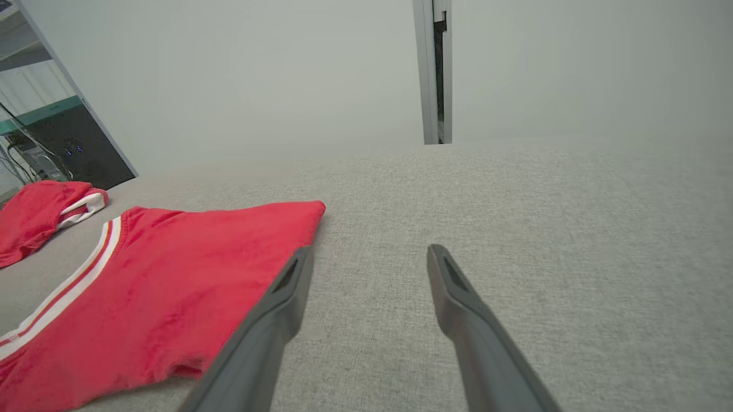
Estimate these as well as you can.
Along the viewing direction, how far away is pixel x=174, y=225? 10.2 in
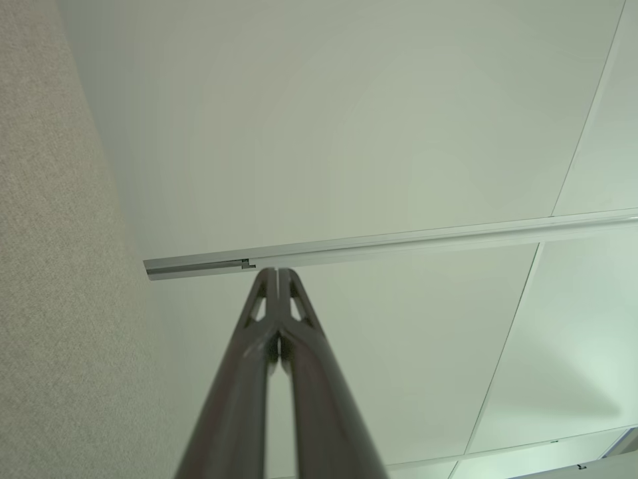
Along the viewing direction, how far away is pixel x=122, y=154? 23.8 in
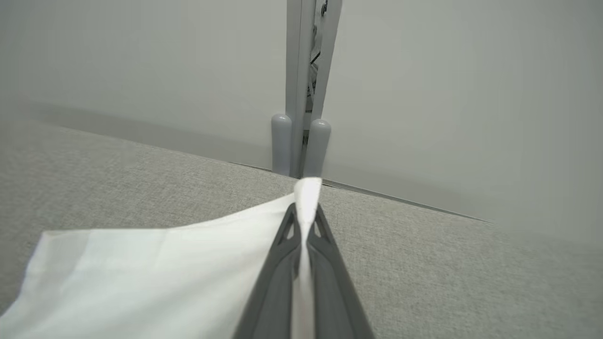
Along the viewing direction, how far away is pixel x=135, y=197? 6.5 in
